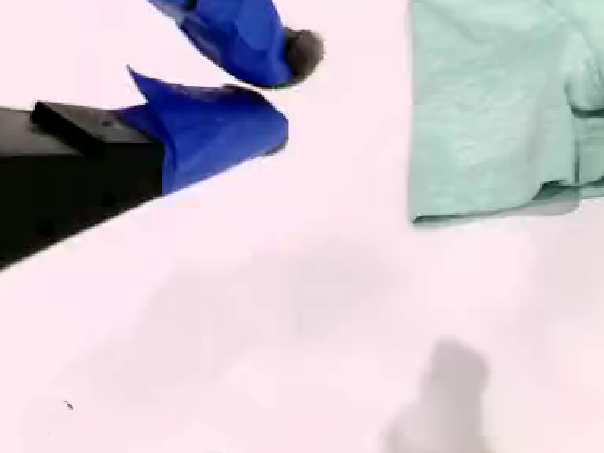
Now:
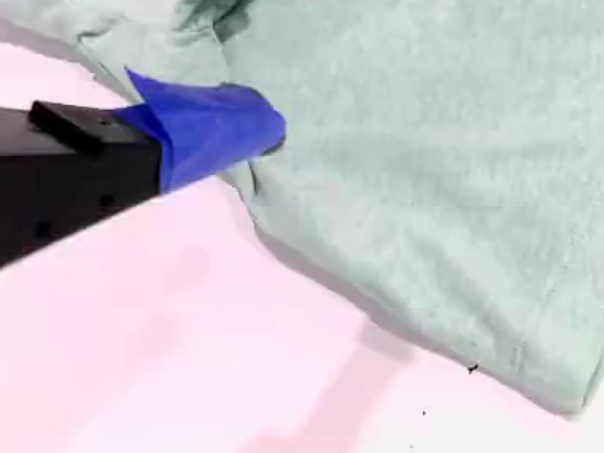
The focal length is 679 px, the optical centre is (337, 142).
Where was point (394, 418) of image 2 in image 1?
out of view
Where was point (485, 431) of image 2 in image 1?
out of view
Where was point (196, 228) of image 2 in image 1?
out of view
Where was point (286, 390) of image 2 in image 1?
out of view
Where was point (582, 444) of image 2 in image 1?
out of view
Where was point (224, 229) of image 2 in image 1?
out of view
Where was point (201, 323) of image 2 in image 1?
out of view
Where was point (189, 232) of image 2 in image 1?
out of view
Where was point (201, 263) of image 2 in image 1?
out of view
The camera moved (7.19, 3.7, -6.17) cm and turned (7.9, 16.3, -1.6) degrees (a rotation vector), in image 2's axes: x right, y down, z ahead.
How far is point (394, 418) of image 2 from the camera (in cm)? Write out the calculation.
In image 1: out of view, so can't triangulate
Depth by eye ~ 16.0 cm
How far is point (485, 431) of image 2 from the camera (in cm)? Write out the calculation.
In image 1: out of view, so can't triangulate
Depth by eye ~ 15.1 cm
